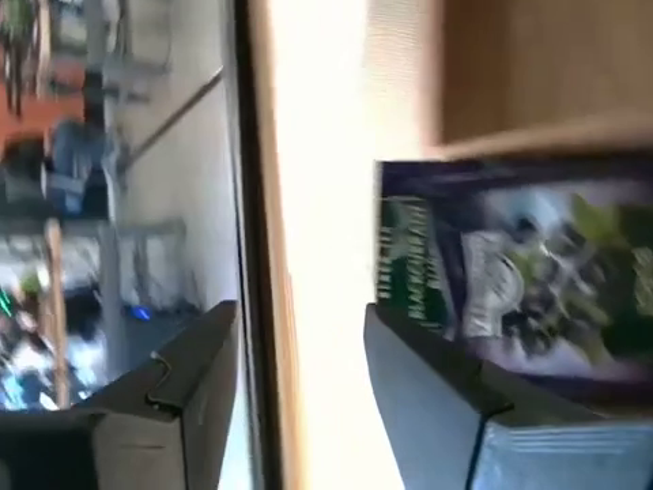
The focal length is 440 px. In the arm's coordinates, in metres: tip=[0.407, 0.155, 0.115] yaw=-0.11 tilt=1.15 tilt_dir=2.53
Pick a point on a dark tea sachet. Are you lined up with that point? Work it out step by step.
Dark tea sachet: pixel (539, 278)
Going straight down, the gripper lands at: (440, 320)
Error right in the image ≈ 0.022 m
Error up in the image ≈ 0.011 m
Image right, in the arm's axes = (cos(yaw), sin(yaw)) = (cos(-0.11), sin(-0.11)) = (0.994, -0.110)
Image up, in the arm's axes = (-sin(yaw), cos(yaw)) = (0.110, 0.994)
Move = error right × image right + error up × image up = 0.022 × (0.994, -0.110) + 0.011 × (0.110, 0.994) = (0.023, 0.009) m
Target = tip + move = (0.407, 0.155) + (0.023, 0.009) = (0.430, 0.164) m
Distance to move = √(0.023² + 0.009²) = 0.025 m
Lined up (within 0.02 m)? 0.025 ≥ 0.02, so no
